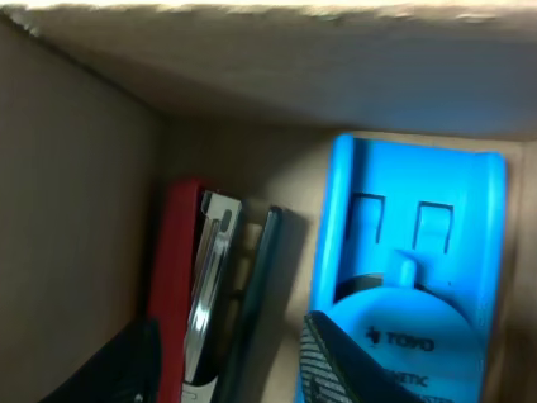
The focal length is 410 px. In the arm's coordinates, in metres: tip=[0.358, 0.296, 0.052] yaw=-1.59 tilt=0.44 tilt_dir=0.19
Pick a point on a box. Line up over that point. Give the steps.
Box: pixel (148, 85)
Spot straight below the gripper: (241, 292)
Offset right in the picture ≈ -0.021 m
Offset up in the picture ≈ 0.062 m
Picture right, in the arm's axes = (cos(yaw), sin(yaw)) = (cos(-1.59), sin(-1.59)) = (-0.019, -1.000)
Picture up, in the arm's axes = (-sin(yaw), cos(yaw)) = (1.000, -0.019)
Move = offset right · picture right + offset up · picture up = -0.021 · (-0.019, -1.000) + 0.062 · (1.000, -0.019) = (0.062, 0.020) m
New position = tip + move = (0.358, 0.296) + (0.062, 0.020) = (0.420, 0.316) m
Length of the move = √(0.062² + 0.020²) = 0.065 m
Already lined up (within 0.02 m)? 0.065 ≥ 0.02, so no
